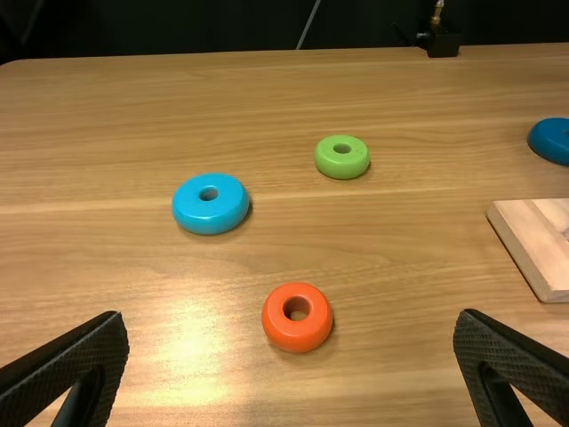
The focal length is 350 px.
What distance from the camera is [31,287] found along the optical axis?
0.805 ft

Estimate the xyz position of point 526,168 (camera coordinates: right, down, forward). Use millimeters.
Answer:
(234, -42, 337)

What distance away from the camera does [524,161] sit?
1.134 ft

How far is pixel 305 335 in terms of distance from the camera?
198mm

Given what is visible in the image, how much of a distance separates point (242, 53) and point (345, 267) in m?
0.431

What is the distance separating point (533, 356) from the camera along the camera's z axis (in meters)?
0.064

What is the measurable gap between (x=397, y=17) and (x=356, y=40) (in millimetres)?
77

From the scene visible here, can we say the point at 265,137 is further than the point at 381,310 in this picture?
Yes

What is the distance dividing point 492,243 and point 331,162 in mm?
148

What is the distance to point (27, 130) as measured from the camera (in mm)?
397

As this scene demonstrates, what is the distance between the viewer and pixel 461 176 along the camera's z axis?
329 millimetres

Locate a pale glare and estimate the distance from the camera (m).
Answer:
[191,348], 0.213 m

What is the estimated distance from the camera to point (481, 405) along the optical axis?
71mm

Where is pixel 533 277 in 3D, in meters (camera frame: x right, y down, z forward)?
(0.167, 0.045, 0.234)

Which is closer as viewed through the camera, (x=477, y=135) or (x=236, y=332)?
(x=236, y=332)

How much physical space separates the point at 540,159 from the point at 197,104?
0.387 m

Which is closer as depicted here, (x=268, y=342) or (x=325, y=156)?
(x=268, y=342)

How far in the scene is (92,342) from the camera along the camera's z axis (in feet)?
0.229
